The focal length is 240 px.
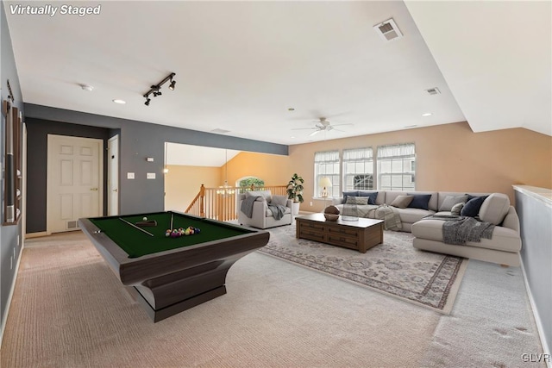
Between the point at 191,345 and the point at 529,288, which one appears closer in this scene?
the point at 191,345

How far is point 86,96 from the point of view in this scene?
12.6ft

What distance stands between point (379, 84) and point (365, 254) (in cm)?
248

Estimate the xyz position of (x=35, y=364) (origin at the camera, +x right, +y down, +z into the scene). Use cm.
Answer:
(-152, 115, 153)

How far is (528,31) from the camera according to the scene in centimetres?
169

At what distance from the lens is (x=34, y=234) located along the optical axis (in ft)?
16.1

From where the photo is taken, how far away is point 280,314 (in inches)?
82.4

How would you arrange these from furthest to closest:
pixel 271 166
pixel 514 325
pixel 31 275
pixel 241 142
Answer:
pixel 271 166
pixel 241 142
pixel 31 275
pixel 514 325

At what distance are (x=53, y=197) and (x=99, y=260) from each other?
2846 millimetres

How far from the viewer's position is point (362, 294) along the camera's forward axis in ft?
8.08

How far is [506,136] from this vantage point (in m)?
5.09

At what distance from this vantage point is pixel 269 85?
11.1ft

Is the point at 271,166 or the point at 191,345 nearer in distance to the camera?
the point at 191,345

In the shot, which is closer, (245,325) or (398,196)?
(245,325)

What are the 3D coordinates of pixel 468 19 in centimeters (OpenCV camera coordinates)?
(130, -111, 163)

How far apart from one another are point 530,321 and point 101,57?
472 cm

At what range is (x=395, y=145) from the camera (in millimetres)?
6625

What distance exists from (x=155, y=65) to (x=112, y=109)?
2448 mm

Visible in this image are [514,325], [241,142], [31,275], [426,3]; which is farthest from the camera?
[241,142]

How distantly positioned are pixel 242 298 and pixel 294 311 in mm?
539

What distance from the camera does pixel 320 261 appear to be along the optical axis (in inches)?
134

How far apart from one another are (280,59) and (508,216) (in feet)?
12.6

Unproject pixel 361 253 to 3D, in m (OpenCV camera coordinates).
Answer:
(1.32, 1.08, 3.72)
